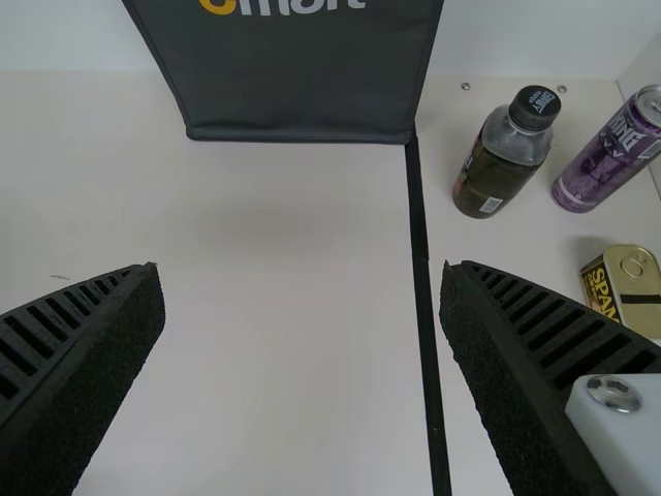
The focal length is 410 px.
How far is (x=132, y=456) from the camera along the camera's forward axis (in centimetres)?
38.3

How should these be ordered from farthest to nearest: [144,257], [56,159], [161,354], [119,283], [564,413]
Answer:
[56,159], [144,257], [161,354], [119,283], [564,413]

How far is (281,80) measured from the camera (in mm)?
454

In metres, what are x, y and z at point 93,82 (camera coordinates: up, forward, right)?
(0.240, 0.583, -0.346)

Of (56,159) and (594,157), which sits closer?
(594,157)

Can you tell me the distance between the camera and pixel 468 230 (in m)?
0.489

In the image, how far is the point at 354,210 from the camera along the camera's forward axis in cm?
49.9

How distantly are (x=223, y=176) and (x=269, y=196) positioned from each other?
67 millimetres

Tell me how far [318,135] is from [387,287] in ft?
0.720

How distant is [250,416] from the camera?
0.399m

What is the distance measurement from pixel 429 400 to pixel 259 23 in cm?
40.7

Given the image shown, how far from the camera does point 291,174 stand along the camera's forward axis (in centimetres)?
52.0

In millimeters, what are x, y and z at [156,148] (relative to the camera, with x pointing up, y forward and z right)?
(132, 535, -232)

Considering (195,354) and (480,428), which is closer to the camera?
(480,428)

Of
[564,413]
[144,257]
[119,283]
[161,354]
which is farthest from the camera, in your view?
[144,257]

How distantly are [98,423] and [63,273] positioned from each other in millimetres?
461

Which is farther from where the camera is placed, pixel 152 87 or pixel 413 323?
pixel 152 87

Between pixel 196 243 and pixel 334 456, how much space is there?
27.6 cm

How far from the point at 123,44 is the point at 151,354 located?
42.7 centimetres

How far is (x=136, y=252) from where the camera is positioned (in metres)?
0.472

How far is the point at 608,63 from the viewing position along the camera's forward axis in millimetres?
581

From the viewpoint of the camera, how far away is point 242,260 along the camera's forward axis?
0.469m

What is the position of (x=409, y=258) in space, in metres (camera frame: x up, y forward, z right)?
(-0.013, 0.473, 0.091)
